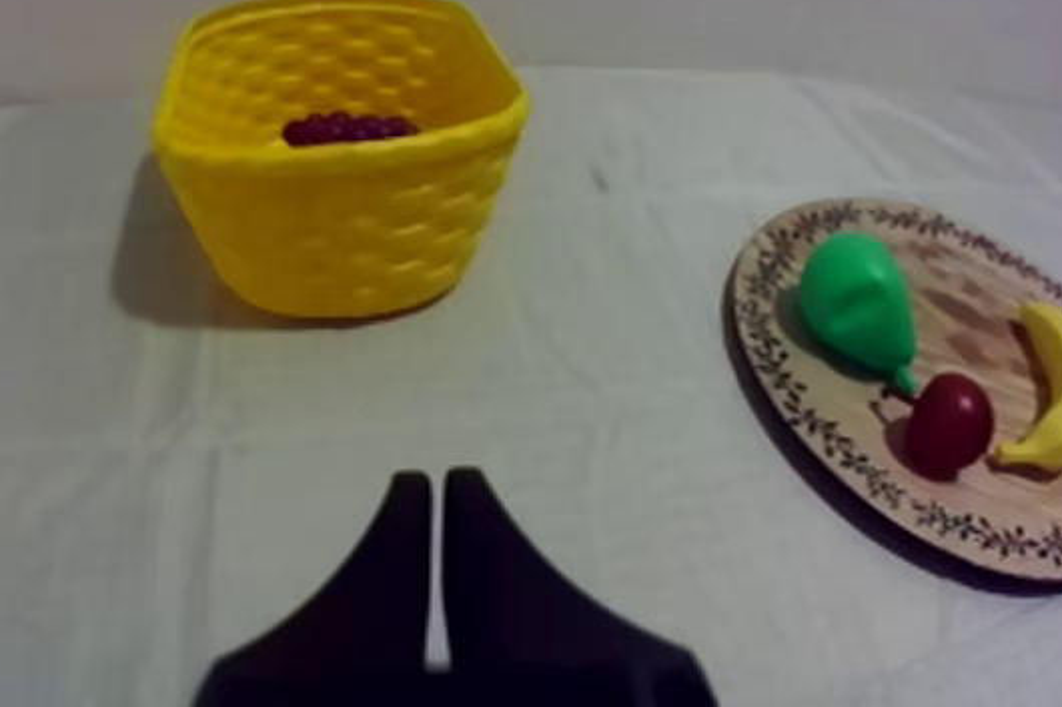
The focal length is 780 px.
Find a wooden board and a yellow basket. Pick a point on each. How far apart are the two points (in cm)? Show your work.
Wooden board: pixel (1002, 517), depth ≈ 30.5 cm
Yellow basket: pixel (339, 225), depth ≈ 36.3 cm
Offset across the image ≈ 36.6 cm
Depth offset = 36.3 − 30.5 = 5.8 cm
Distance = √(offset across the image² + depth offset²) = √(36.6² + 5.8²) = 37.1 cm
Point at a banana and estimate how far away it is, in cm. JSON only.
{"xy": [1054, 447], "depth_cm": 31.5}
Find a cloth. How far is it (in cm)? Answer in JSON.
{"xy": [97, 451], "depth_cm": 35.6}
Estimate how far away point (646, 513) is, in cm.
33.2
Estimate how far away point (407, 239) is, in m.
0.381
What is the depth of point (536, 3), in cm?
64.3
